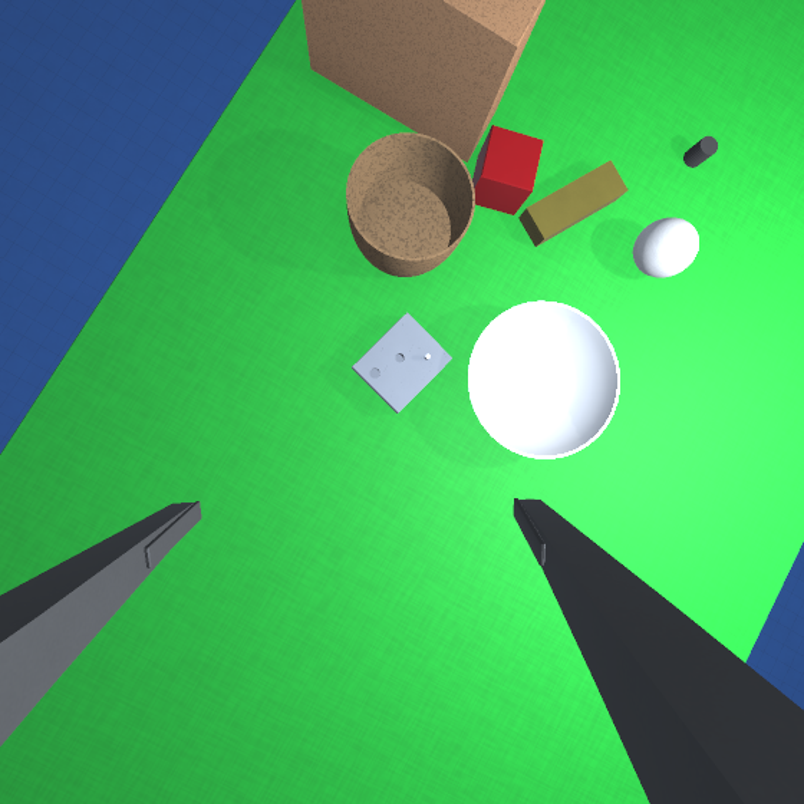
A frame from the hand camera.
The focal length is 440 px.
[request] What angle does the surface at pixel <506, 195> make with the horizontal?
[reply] 90°
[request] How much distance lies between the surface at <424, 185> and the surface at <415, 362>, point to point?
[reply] 18 centimetres
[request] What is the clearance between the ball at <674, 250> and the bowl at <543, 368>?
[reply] 8 centimetres
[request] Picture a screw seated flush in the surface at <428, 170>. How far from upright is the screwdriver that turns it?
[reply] 83°
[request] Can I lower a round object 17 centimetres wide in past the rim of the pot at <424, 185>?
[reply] no
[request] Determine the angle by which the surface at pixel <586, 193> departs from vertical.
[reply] 90°
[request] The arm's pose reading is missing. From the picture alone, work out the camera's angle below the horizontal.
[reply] 84°
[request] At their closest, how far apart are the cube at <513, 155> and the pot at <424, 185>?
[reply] 2 centimetres
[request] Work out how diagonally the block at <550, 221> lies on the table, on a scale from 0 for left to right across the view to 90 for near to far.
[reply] 31°
